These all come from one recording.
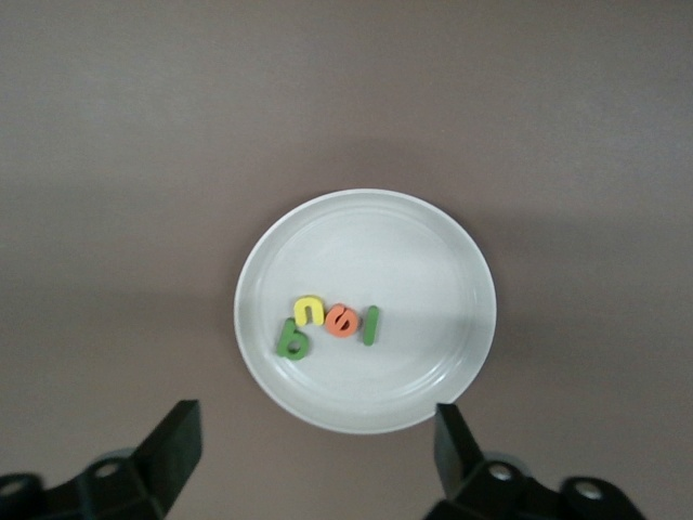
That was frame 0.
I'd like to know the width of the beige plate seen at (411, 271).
19.7 centimetres
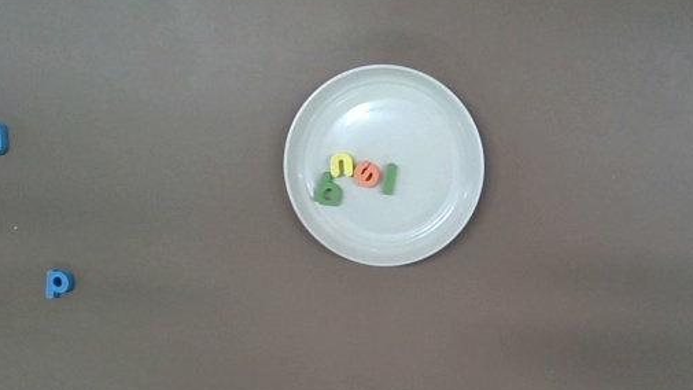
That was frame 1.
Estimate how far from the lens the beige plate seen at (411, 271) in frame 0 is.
32.9 centimetres
